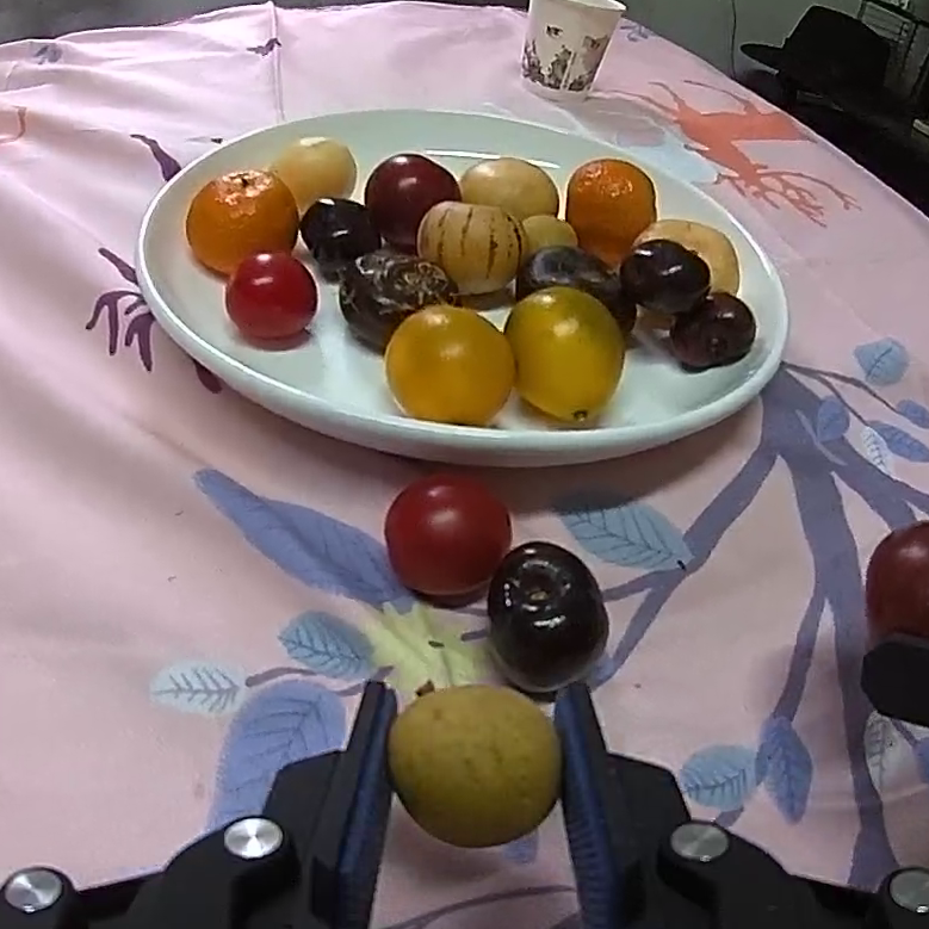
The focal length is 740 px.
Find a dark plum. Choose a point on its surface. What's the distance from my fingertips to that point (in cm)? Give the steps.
Where the fingertips would meet: at (470, 705), depth ≈ 13.1 cm
Dark plum: at (547, 614), depth ≈ 16.5 cm
Forward = object depth - fingertip depth = 16.5 - 13.1 = 3.4 cm
Right of the fingertips ≈ 1.7 cm
Down from the fingertips ≈ -1.2 cm
Straight-line distance = sqrt(forward^2 + right^2 + down^2) = sqrt(3.4^2 + 1.7^2 + (-1.2)^2) = 4.0 cm
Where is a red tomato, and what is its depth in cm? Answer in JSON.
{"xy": [446, 534], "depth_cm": 18.2}
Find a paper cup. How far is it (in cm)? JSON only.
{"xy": [575, 39], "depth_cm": 43.7}
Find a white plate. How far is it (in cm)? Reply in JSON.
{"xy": [295, 355], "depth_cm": 24.1}
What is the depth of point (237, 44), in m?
0.495
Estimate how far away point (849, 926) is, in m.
0.068
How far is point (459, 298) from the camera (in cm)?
27.3
